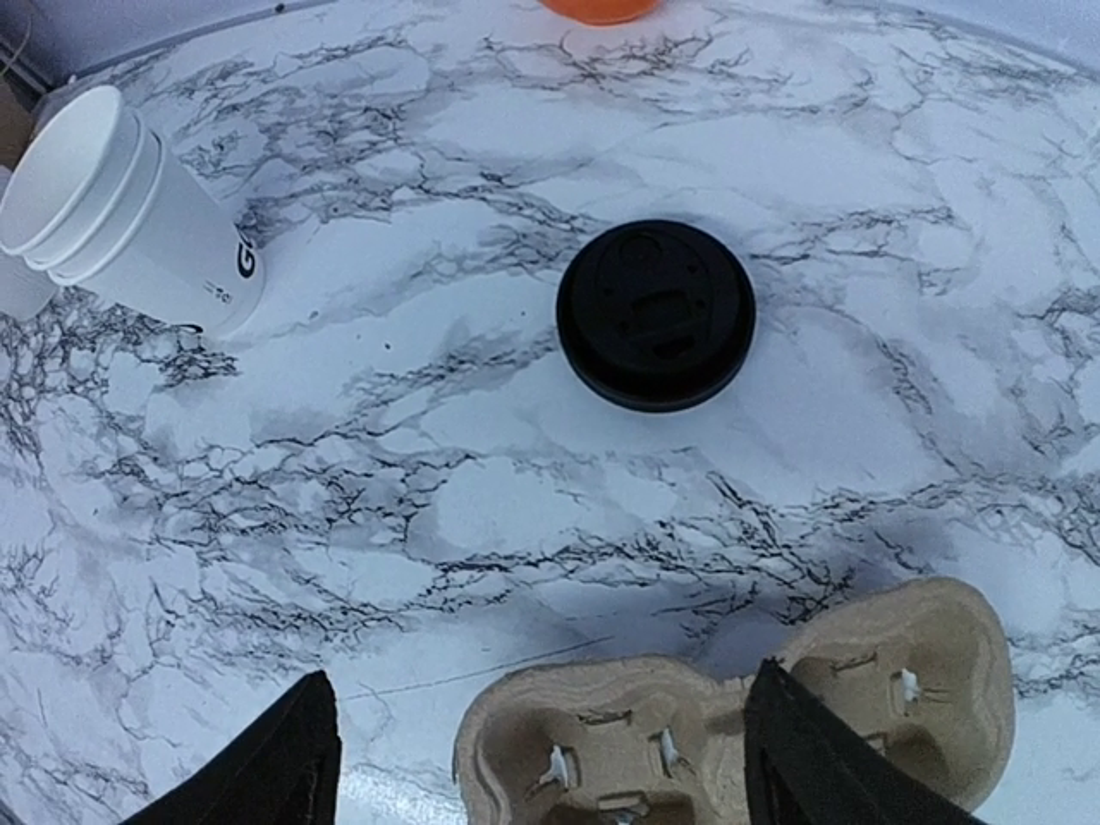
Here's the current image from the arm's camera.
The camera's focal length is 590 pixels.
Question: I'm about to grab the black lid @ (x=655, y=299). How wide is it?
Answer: To grasp the black lid @ (x=655, y=299), the gripper must open about 8.7 cm.

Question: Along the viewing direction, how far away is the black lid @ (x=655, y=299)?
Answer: The depth of the black lid @ (x=655, y=299) is 24.6 cm.

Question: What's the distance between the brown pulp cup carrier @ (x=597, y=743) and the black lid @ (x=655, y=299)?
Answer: The vector from the brown pulp cup carrier @ (x=597, y=743) to the black lid @ (x=655, y=299) has a length of 19.0 cm.

